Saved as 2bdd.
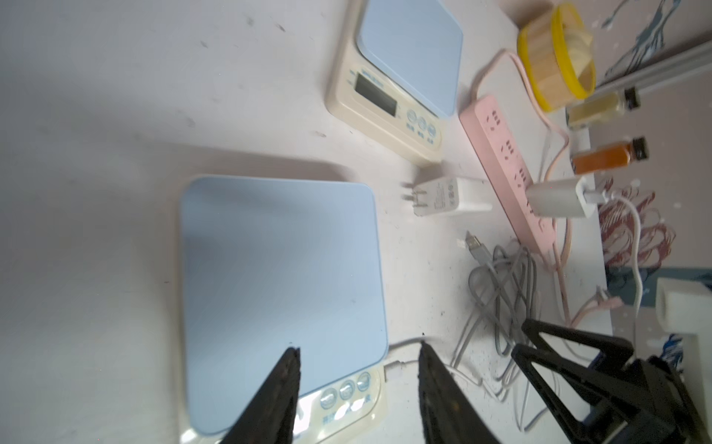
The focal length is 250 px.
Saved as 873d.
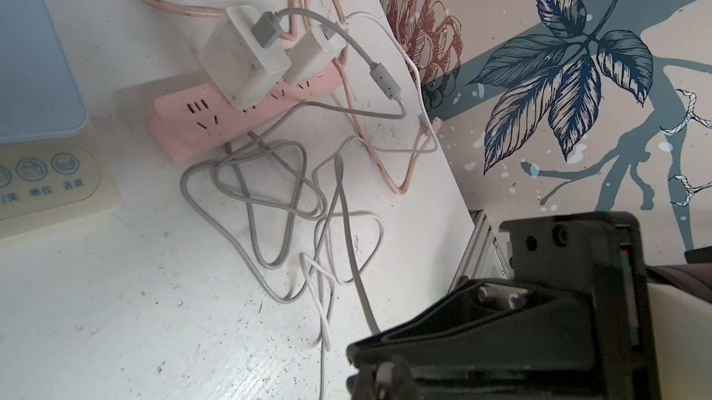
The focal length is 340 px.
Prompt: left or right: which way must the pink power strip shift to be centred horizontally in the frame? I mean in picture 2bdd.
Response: left

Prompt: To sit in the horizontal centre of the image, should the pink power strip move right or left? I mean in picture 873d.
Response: right

